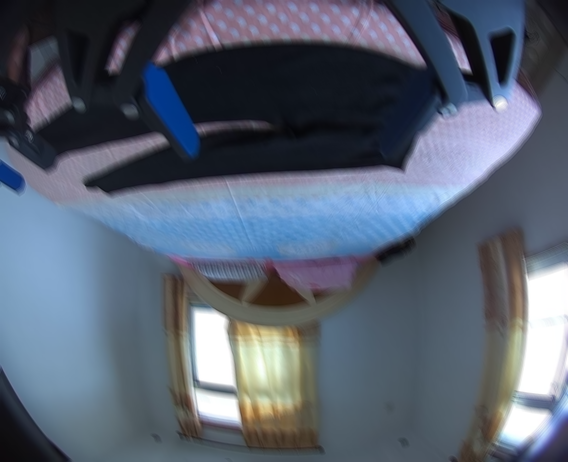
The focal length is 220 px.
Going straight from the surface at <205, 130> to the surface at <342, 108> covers twenty-three centimetres.
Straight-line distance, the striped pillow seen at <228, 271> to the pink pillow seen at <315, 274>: sixty-seven centimetres.
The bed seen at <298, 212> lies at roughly seventy-one centimetres from the camera.
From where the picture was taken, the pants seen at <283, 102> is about twenty-nine centimetres away.
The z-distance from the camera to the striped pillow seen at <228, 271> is one hundred sixty-three centimetres.
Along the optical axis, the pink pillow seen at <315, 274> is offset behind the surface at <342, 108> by one hundred twenty-two centimetres.
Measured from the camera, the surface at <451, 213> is one hundred thirty-nine centimetres away.
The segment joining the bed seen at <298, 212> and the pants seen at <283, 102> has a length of forty-five centimetres.
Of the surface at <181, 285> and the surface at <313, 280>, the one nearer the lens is the surface at <313, 280>.
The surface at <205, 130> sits thirty-four centimetres from the camera.
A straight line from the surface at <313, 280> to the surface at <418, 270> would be one hundred twenty-two centimetres long.
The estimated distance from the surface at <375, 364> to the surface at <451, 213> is one hundred fifty-six centimetres.
